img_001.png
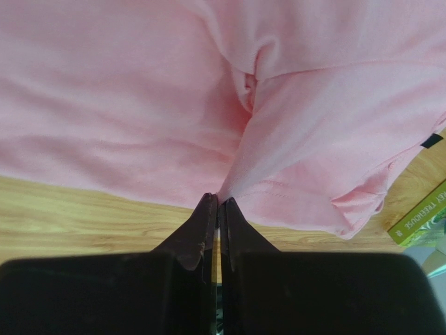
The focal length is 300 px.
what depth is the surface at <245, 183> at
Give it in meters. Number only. 0.160
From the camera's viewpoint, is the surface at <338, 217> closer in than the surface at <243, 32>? no
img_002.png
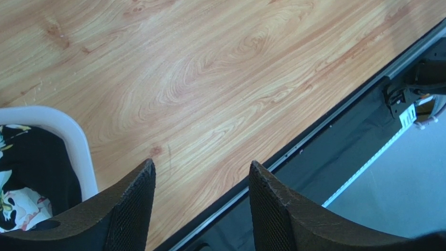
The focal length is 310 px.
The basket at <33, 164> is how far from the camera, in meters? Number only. 0.195
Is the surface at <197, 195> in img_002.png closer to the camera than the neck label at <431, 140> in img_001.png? no
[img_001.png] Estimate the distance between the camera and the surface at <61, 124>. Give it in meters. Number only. 0.136
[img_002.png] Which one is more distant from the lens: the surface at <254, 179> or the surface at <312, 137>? surface at <312, 137>
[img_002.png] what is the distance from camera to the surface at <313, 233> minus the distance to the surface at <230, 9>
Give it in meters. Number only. -0.332
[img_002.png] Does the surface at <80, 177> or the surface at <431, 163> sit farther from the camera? surface at <431, 163>
